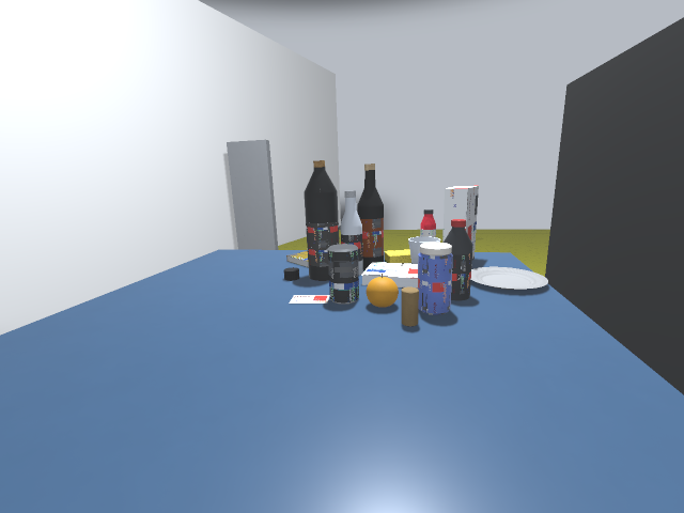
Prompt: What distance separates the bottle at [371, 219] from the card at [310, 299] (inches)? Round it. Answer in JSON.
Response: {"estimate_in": 12}

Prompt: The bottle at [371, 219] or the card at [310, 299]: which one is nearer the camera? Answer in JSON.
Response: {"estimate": "card"}

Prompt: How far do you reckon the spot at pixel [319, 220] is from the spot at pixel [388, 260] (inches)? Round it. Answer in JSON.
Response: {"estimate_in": 11}

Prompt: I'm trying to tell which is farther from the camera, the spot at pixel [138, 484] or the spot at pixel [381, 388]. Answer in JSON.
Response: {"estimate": "spot at pixel [381, 388]"}

